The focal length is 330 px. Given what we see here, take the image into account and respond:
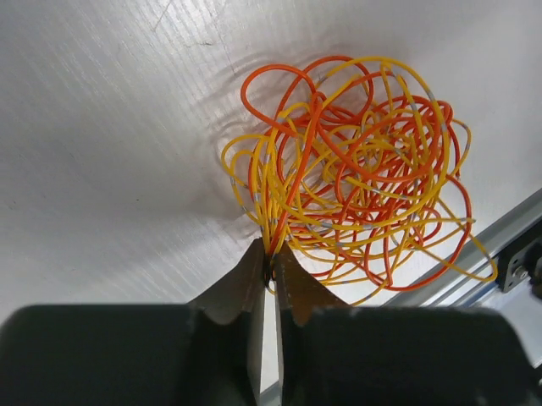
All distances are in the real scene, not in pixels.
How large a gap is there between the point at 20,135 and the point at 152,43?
49 mm

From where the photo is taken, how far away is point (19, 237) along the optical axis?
0.373 ft

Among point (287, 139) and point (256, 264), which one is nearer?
point (256, 264)

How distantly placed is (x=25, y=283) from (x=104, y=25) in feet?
0.32

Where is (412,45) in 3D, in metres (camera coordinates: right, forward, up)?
(0.063, 0.148, 0.073)

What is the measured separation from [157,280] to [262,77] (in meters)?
0.10

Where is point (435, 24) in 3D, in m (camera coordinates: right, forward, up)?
(0.073, 0.148, 0.083)

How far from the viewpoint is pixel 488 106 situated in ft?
0.64

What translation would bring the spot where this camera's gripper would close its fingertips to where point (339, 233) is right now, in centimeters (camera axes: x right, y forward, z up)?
(3.3, 0.5, 0.6)

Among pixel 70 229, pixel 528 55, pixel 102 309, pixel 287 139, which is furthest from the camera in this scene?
pixel 528 55

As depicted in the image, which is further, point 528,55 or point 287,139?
point 528,55

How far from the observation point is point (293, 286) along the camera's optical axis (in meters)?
0.09

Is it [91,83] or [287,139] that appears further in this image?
[287,139]

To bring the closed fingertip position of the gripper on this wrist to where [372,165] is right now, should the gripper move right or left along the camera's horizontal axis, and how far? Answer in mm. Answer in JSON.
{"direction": "right", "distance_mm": 48}

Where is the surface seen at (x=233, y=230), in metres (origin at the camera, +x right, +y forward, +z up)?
(-0.018, 0.154, -0.010)

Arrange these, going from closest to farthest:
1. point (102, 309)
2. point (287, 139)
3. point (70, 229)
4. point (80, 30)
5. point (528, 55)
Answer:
1. point (102, 309)
2. point (80, 30)
3. point (70, 229)
4. point (287, 139)
5. point (528, 55)

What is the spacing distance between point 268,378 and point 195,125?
19.1cm

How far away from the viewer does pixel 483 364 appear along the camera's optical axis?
1.14 inches

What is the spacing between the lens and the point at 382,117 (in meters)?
0.15

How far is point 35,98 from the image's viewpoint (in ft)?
0.32

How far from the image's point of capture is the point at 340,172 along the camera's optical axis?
0.14 metres

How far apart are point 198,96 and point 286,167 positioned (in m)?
0.05

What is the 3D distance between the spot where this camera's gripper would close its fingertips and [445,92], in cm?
12.2

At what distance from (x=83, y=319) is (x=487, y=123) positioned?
235 millimetres

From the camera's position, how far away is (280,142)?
0.14 metres

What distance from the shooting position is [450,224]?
0.796 feet

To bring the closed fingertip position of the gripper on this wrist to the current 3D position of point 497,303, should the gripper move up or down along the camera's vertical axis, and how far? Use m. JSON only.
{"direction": "down", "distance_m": 0.088}
